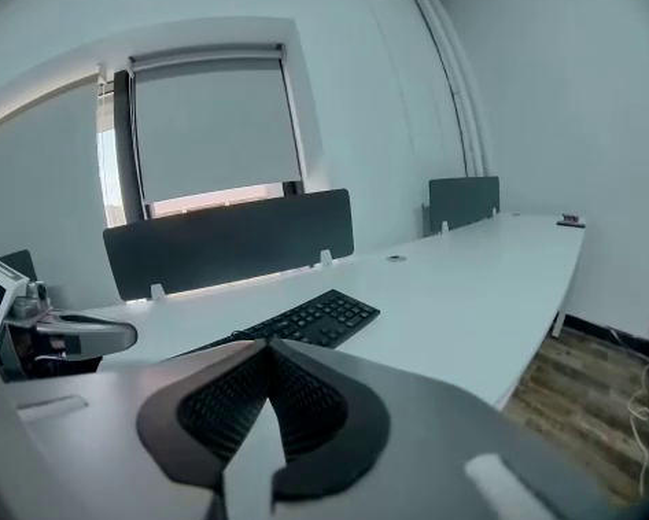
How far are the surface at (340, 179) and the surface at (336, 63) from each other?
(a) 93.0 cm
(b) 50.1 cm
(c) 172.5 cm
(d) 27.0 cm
(b)
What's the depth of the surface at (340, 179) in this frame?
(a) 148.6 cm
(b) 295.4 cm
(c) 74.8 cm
(c)
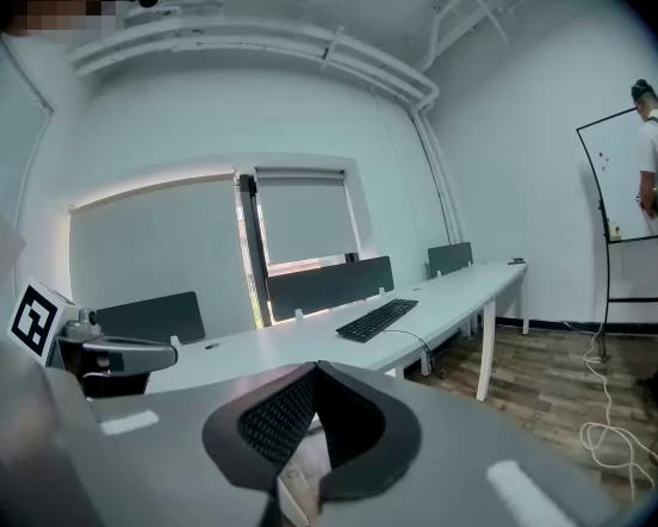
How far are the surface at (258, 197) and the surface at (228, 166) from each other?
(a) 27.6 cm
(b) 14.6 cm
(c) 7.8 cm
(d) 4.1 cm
(a)
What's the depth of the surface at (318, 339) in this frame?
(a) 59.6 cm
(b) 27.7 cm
(a)
